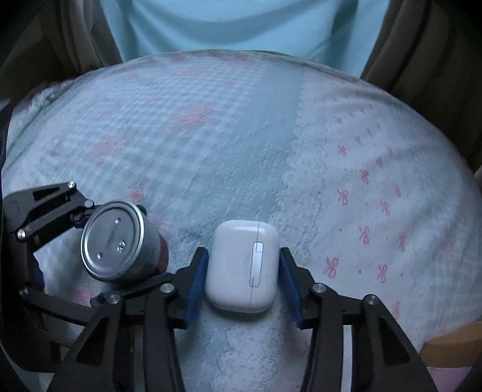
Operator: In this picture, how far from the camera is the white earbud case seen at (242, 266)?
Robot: That's 93 millimetres.
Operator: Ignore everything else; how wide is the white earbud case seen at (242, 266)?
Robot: Around 38 millimetres, I'd say.
